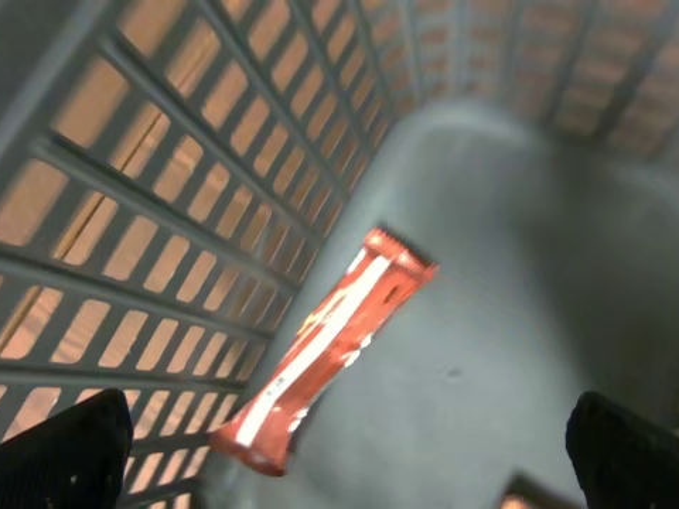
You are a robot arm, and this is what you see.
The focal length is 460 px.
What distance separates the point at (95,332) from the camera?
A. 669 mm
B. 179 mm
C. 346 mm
B. 179 mm
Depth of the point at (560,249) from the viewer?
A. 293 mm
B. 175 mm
A. 293 mm
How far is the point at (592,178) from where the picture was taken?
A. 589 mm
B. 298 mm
B. 298 mm
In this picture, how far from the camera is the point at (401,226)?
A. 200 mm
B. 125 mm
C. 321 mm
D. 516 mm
C. 321 mm
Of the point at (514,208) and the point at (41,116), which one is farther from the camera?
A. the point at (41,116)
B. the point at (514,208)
B. the point at (514,208)
